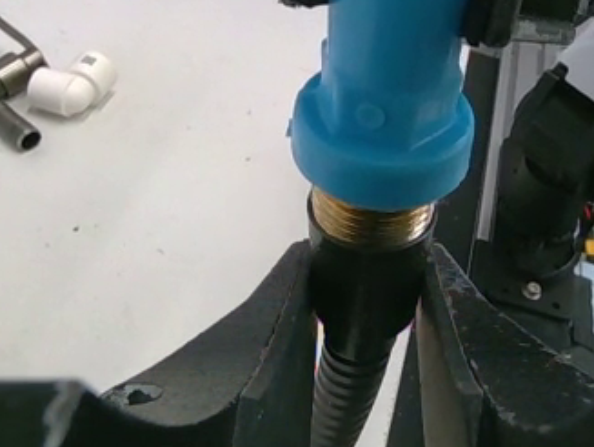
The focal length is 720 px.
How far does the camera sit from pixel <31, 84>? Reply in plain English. 58.9 centimeters from the camera.
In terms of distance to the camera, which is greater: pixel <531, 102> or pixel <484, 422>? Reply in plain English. Pixel <531, 102> is the farther one.
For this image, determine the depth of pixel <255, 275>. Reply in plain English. Its depth is about 52.6 centimeters.
